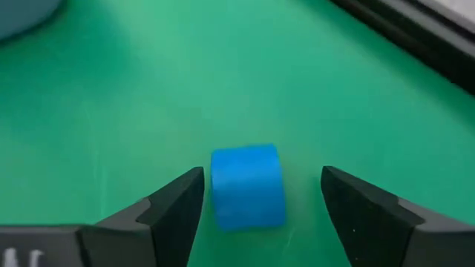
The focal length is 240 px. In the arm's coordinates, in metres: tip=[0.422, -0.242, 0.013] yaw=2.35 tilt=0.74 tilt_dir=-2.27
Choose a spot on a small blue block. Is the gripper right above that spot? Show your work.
Small blue block: pixel (247, 185)
Going straight down, the gripper lands at: (261, 174)
Offset right in the picture ≈ -0.006 m
Offset up in the picture ≈ -0.006 m
Picture right, in the arm's axes = (cos(yaw), sin(yaw)) = (cos(2.35), sin(2.35)) = (-0.703, 0.711)
Picture up, in the arm's axes = (-sin(yaw), cos(yaw)) = (-0.711, -0.703)
Move = offset right × picture right + offset up × picture up = -0.006 × (-0.703, 0.711) + (-0.006) × (-0.711, -0.703) = (0.008, 0.000) m
Goal = tip + move = (0.422, -0.242) + (0.008, 0.000) = (0.430, -0.242) m
Length of the move = √(0.008² + 0.000²) = 0.008 m
Lined up (within 0.02 m)? 0.008 < 0.02, so yes
